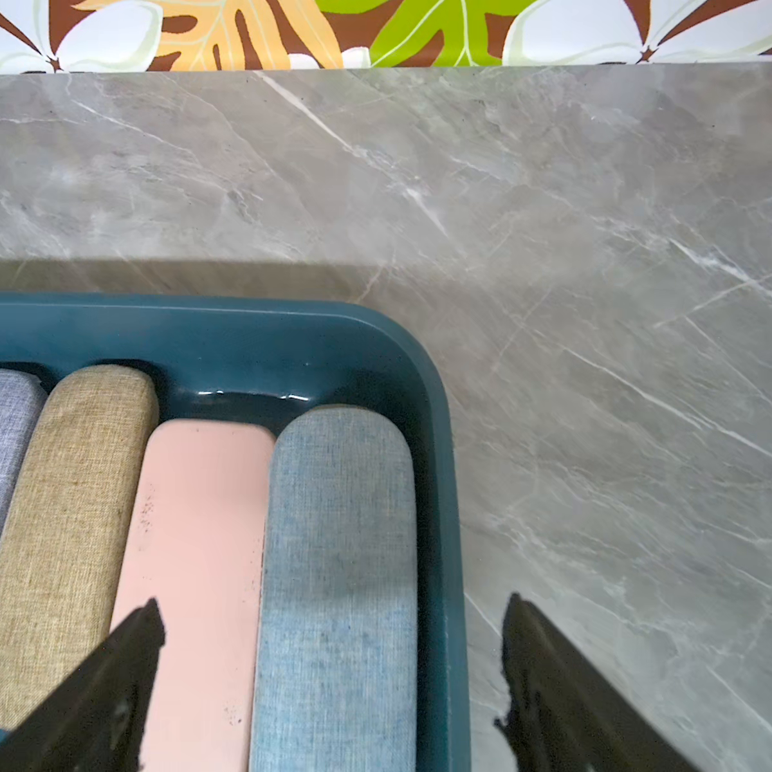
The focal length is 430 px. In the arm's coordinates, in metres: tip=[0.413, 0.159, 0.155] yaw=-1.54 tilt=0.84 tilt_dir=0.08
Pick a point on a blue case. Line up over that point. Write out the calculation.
Blue case: at (340, 527)
Spot straight below the gripper: (334, 608)
Offset right in the image ≈ 0.003 m
Offset up in the image ≈ 0.026 m
Image right, in the arm's axes = (cos(yaw), sin(yaw)) = (cos(-1.54), sin(-1.54)) = (0.031, -1.000)
Image up, in the arm's axes = (-sin(yaw), cos(yaw)) = (1.000, 0.031)
Move = offset right × image right + offset up × image up = 0.003 × (0.031, -1.000) + 0.026 × (1.000, 0.031) = (0.026, -0.002) m
Goal = tip + move = (0.413, 0.159) + (0.026, -0.002) = (0.439, 0.157) m
Length of the move = √(0.026² + (-0.002)²) = 0.026 m
Lined up to begin with (within 0.02 m)? 0.026 ≥ 0.02, so no
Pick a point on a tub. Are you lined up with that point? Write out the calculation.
Tub: at (83, 310)
Spot straight below the gripper: (334, 608)
Offset right in the image ≈ -0.120 m
Offset up in the image ≈ 0.120 m
Image right, in the arm's axes = (cos(yaw), sin(yaw)) = (cos(-1.54), sin(-1.54)) = (0.031, -1.000)
Image up, in the arm's axes = (-sin(yaw), cos(yaw)) = (1.000, 0.031)
Move = offset right × image right + offset up × image up = -0.120 × (0.031, -1.000) + 0.120 × (1.000, 0.031) = (0.116, 0.124) m
Goal = tip + move = (0.413, 0.159) + (0.116, 0.124) = (0.529, 0.283) m
Length of the move = √(0.116² + 0.124²) = 0.170 m
Lined up (within 0.02 m)? 0.170 ≥ 0.02, so no
